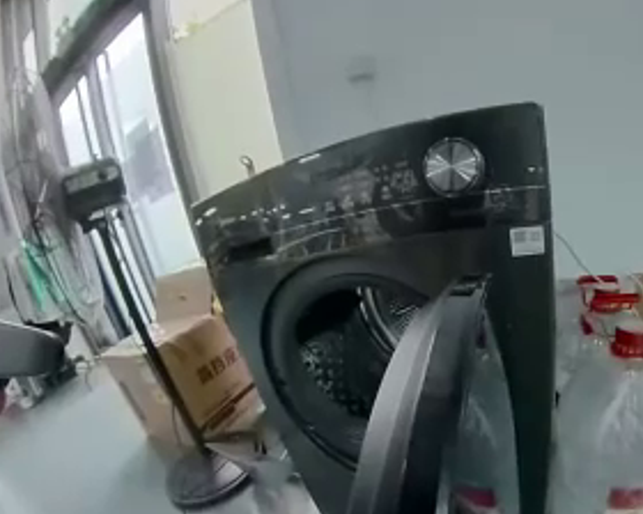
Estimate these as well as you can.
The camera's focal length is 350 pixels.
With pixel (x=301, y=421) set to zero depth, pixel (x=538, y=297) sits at -336 millimetres.
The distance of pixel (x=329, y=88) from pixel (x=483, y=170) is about 1135 millimetres.
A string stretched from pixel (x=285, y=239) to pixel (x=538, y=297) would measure 385 millimetres.
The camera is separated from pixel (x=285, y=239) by 583 millimetres.
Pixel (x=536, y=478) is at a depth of 429 millimetres.
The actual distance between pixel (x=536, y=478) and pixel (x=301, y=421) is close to 511 millimetres.
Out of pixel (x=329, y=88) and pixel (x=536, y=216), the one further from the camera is pixel (x=329, y=88).
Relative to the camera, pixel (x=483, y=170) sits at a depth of 400 millimetres.
